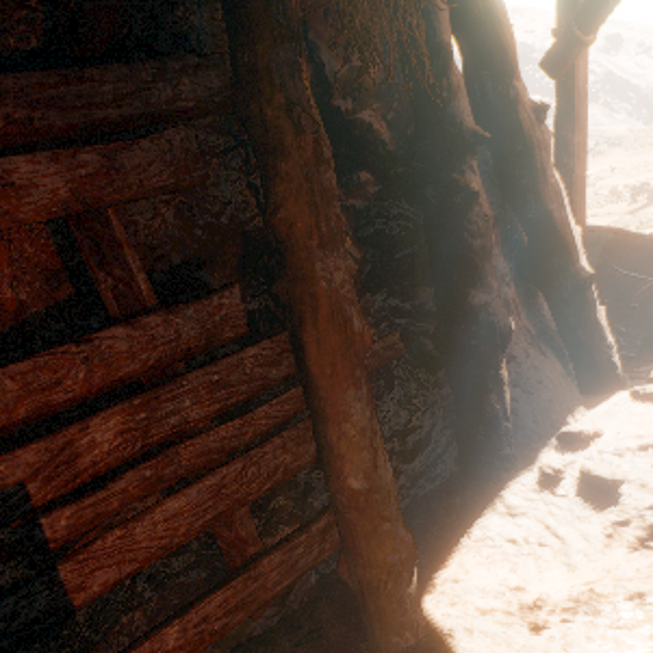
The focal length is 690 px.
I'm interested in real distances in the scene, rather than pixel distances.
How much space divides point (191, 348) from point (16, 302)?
79 centimetres

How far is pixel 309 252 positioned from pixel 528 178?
3.09m

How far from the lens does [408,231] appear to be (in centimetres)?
523

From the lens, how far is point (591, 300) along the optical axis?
6575mm

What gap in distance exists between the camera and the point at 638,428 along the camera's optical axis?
234 inches

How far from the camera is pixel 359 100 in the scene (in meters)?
4.56

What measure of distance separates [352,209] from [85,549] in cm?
297

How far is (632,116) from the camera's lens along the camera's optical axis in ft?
172

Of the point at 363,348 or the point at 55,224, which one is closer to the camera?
the point at 55,224

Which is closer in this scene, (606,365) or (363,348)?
(363,348)

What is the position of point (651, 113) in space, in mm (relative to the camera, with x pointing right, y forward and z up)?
(20160, 52731, 12935)

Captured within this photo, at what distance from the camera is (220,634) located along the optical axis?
10.2ft

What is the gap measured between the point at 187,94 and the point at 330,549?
238cm

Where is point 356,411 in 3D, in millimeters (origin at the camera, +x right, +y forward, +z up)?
(133, 3568, -444)

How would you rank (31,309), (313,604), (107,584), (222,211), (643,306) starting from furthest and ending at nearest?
(643,306)
(313,604)
(222,211)
(31,309)
(107,584)

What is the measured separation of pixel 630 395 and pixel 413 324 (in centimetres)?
247

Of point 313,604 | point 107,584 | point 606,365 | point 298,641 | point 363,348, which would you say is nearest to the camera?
point 107,584

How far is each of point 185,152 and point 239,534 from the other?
5.94ft

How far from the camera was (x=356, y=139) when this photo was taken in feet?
15.3

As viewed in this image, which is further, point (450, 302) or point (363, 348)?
point (450, 302)

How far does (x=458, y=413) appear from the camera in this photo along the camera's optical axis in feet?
17.9

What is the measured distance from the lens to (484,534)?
16.2ft

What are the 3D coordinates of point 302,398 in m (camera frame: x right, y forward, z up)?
(-0.14, 3.66, -0.39)
